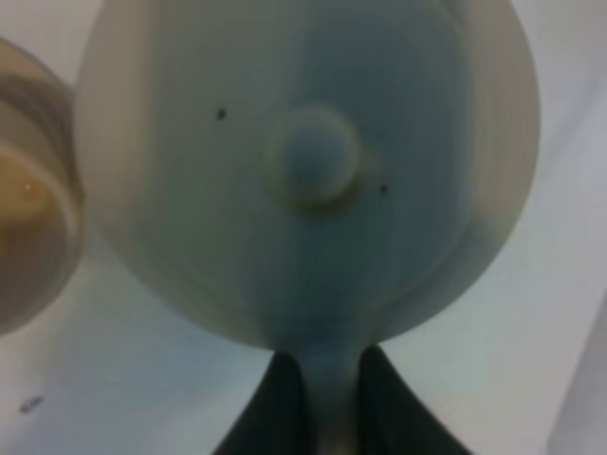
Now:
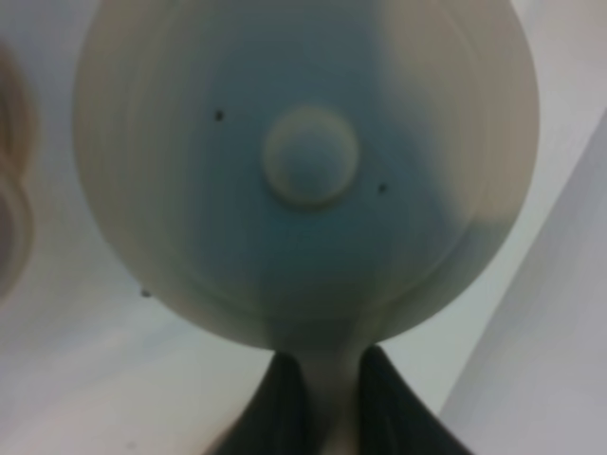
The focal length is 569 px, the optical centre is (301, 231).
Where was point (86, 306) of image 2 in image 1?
[155, 321]
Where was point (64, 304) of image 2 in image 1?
[134, 319]
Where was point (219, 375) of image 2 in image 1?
hidden
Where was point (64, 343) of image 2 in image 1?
[138, 358]
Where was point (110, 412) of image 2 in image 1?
[189, 431]
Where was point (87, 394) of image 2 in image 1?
[165, 411]
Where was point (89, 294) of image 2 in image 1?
[156, 309]
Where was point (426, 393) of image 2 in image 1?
[530, 428]
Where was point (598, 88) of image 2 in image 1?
out of view
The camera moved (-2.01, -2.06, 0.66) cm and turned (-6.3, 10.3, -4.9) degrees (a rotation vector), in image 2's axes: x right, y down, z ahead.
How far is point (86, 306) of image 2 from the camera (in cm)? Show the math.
In image 1: (155, 321)
Lens distortion: small
With the camera's turn undone = (155, 321) rotated by (6.3, -10.3, 4.9) degrees = (37, 243)
Disparity in y = 243 - 306 = -63 px
Pixels from centre = 243 - 231 = 12 px
Depth = (focal length * move down - pixels from centre * move ahead) / disparity = (569 * (-2.06) - 12 * 0.66) / (-63) = (-1172.14 - 7.92) / (-63) = -1180.06 / (-63) = 18.7 cm
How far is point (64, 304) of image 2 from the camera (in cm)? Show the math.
In image 1: (134, 319)
Lens distortion: small
With the camera's turn undone = (134, 319) rotated by (6.3, -10.3, 4.9) degrees = (13, 240)
Disparity in y = 240 - 304 = -64 px
Pixels from centre = 240 - 231 = 9 px
Depth = (focal length * move down - pixels from centre * move ahead) / disparity = (569 * (-2.06) - 9 * 0.66) / (-64) = (-1172.14 - 5.94) / (-64) = -1178.08 / (-64) = 18.4 cm
